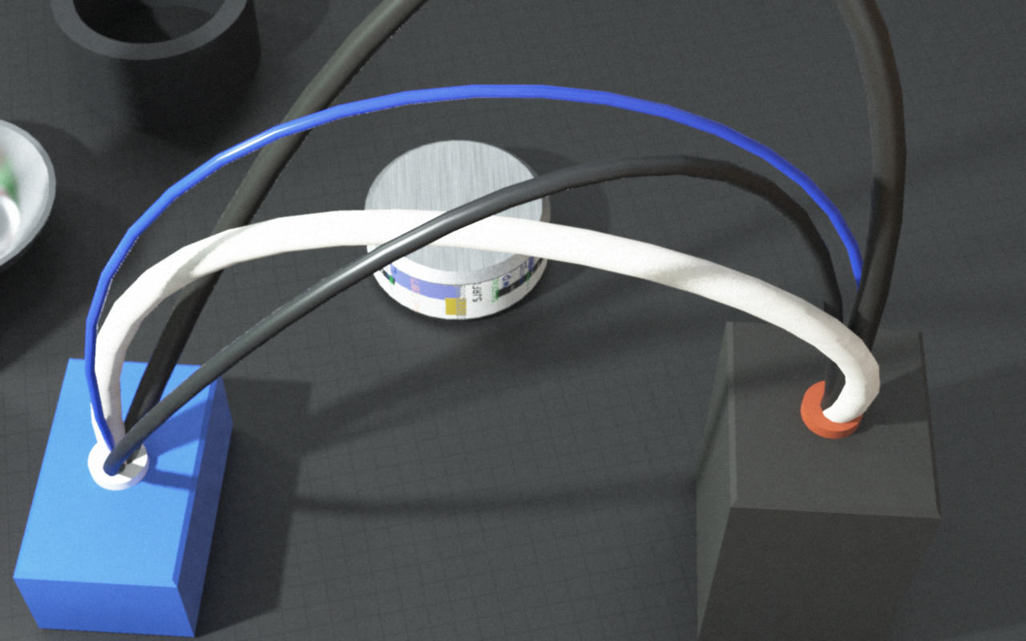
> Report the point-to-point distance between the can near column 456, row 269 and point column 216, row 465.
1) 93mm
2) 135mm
2
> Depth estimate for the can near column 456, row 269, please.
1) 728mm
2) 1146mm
1
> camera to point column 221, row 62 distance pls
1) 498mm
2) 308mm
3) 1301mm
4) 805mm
4
